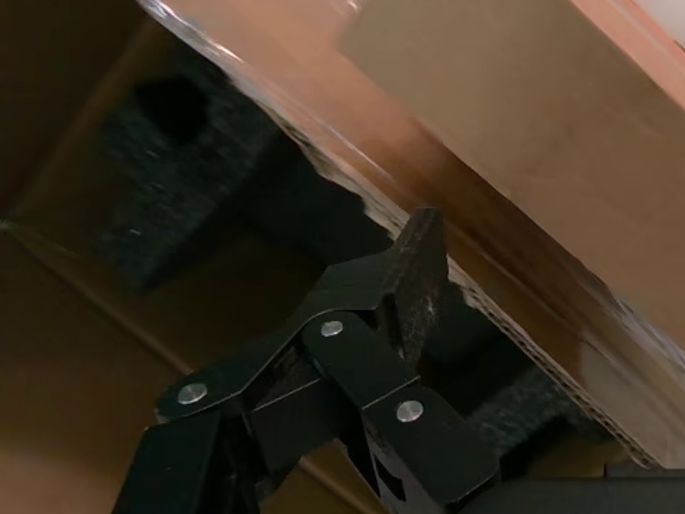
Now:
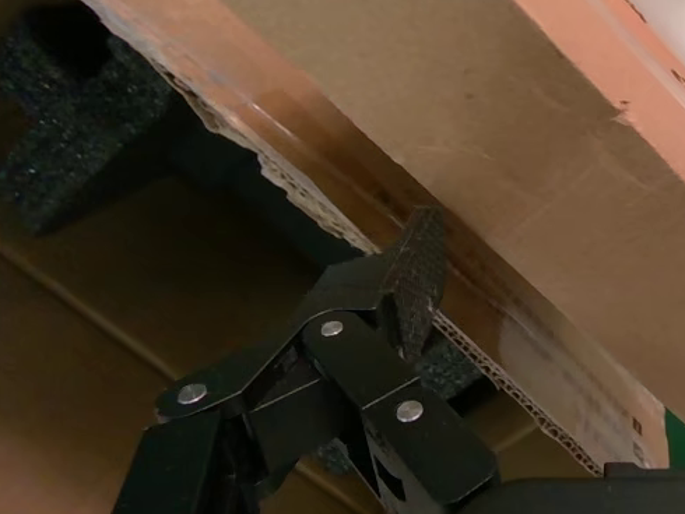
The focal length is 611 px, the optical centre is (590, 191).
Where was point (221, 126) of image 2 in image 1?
[332, 172]
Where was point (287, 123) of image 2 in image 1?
[387, 168]
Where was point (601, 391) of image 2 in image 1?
[683, 422]
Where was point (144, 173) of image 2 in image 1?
[229, 232]
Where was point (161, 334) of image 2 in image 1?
hidden
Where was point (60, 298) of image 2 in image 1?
[155, 352]
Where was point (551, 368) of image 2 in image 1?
[635, 397]
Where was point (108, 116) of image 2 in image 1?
[203, 178]
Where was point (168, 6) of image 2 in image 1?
[284, 67]
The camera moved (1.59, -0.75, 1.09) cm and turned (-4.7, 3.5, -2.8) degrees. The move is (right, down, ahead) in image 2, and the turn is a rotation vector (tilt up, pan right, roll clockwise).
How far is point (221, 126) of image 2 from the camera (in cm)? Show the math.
Same point in image 1: (332, 172)
Lens distortion: small
Corrected for the turn = (332, 172) rotated by (4.7, -3.5, 2.8) degrees = (287, 106)
Disparity in x = 287 − 221 = 66 px
Pixels from centre = 287 − 590 = -303 px
Depth = (focal length × move right − pixels from centre × move ahead) / disparity = (611 × 1.59 − (-303) × 1.09) / 66 = (971.49 − (-330.27)) / 66 = 1301.76 / 66 = 19.7 cm
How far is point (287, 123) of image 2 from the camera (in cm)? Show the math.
Same point in image 1: (387, 168)
Lens distortion: small
Corrected for the turn = (387, 168) rotated by (4.7, -3.5, 2.8) degrees = (346, 105)
Disparity in x = 346 − 287 = 59 px
Pixels from centre = 346 − 590 = -244 px
Depth = (focal length × move right − pixels from centre × move ahead) / disparity = (611 × 1.59 − (-244) × 1.09) / 59 = (971.49 − (-265.96)) / 59 = 1237.45 / 59 = 21.0 cm
